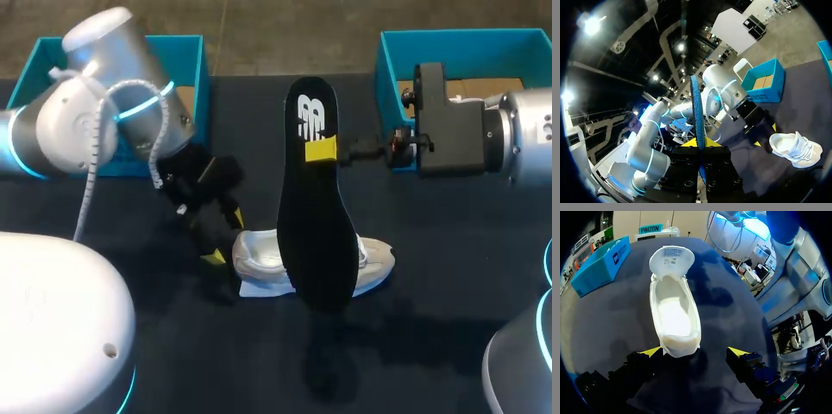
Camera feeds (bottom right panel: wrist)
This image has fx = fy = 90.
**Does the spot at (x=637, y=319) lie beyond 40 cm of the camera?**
no

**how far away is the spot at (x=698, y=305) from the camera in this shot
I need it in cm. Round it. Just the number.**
28

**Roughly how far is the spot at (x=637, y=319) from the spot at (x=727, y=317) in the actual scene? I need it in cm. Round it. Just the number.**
27

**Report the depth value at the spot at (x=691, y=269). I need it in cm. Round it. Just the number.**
36

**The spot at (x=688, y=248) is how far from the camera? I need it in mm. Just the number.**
492

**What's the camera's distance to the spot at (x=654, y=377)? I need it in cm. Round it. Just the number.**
16

